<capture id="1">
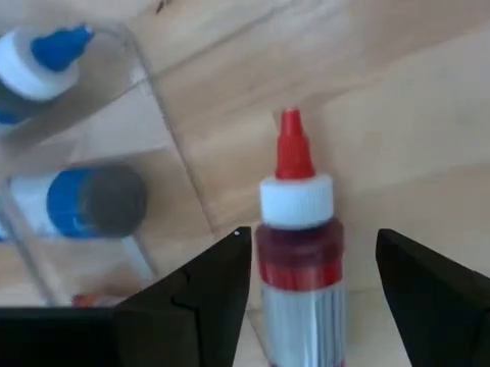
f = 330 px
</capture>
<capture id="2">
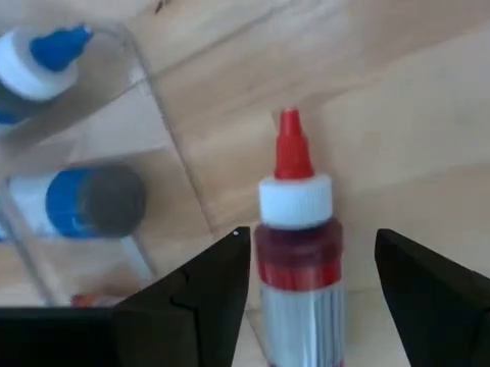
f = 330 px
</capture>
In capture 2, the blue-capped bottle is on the left.
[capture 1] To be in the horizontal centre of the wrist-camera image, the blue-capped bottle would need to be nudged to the right.
